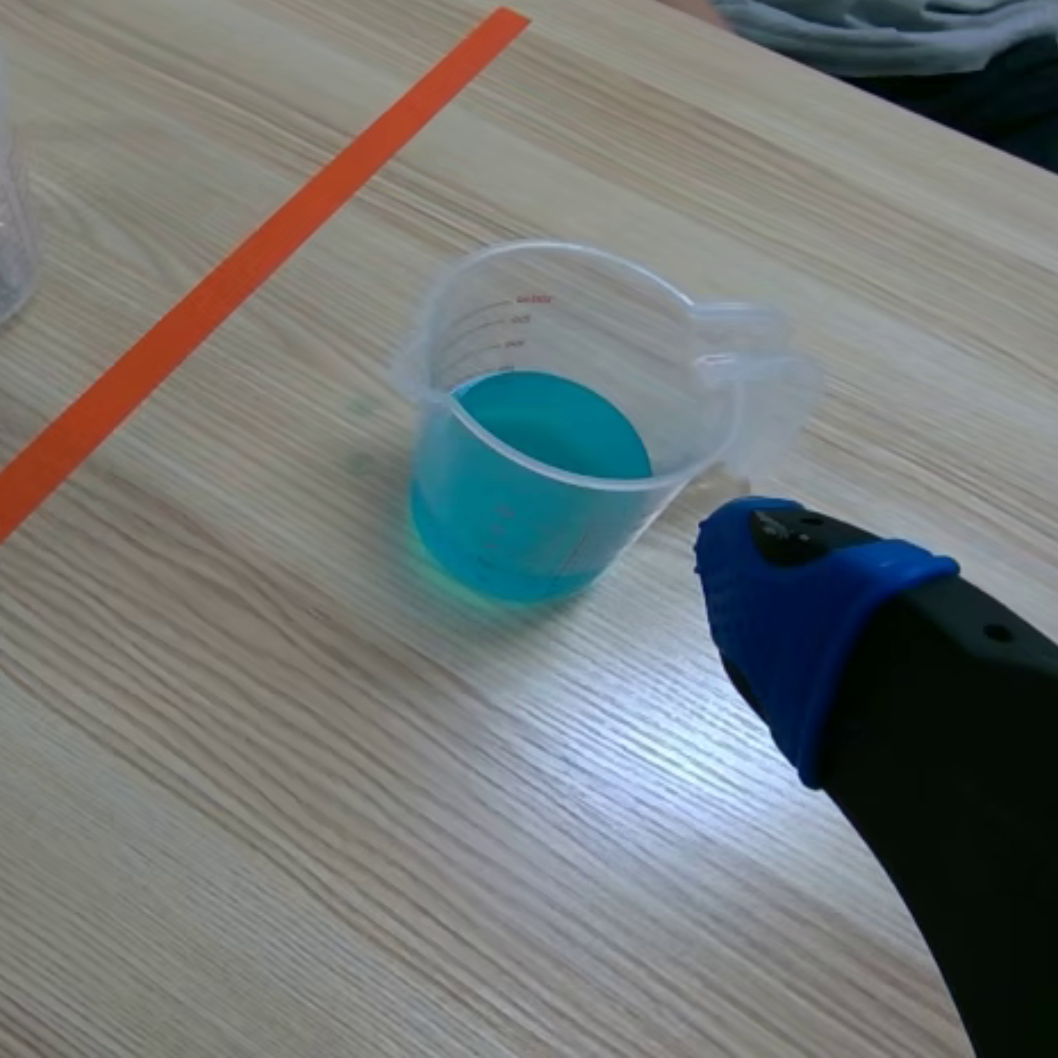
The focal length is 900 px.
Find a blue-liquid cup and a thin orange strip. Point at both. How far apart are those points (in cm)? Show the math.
Blue-liquid cup: at (574, 385), depth ≈ 30.8 cm
Thin orange strip: at (12, 494), depth ≈ 30.8 cm
Difference across the image ≈ 19.8 cm
Depth difference = 30.8 − 30.8 = 0.0 cm
Straight-line distance = √(difference across the image² + depth difference²) = √(19.8² + 0.0²) = 19.8 cm
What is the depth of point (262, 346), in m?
0.349
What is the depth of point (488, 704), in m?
0.288
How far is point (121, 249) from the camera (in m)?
0.367
